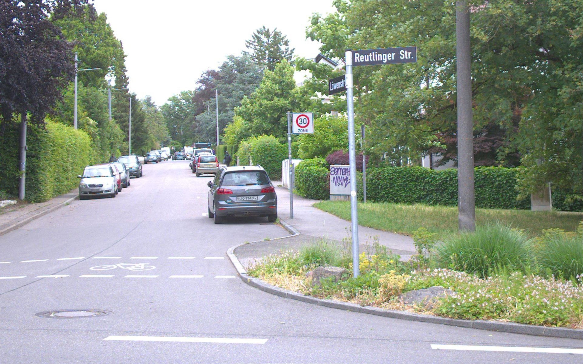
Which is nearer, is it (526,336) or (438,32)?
(526,336)

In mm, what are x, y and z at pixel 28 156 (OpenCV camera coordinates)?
(-11052, -916, 44106)

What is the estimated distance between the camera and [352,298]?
1228 cm

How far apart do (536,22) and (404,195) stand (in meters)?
15.5

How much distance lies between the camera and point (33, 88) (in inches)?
1520

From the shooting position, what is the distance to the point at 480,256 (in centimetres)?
1352

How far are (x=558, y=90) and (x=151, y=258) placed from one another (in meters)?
9.54

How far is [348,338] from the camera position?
10.1 metres

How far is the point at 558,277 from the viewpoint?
1177 centimetres

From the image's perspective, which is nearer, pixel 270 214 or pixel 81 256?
pixel 81 256

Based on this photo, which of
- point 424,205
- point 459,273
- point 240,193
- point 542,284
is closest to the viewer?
point 542,284

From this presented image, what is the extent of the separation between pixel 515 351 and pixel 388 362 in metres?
1.44

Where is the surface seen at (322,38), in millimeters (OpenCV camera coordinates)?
(1587, -6678, 50144)

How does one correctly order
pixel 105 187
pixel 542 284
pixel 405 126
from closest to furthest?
pixel 542 284, pixel 405 126, pixel 105 187

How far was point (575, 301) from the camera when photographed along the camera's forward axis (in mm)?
10387

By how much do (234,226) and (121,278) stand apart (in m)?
12.2

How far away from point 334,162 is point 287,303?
30.7m

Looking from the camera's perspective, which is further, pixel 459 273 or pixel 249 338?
pixel 459 273

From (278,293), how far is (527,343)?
4.40m

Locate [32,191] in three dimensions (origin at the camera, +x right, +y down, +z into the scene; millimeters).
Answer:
(-10741, 541, 43561)

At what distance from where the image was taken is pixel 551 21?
21603 millimetres

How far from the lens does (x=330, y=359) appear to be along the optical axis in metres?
8.89

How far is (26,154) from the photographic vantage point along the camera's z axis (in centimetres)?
4387
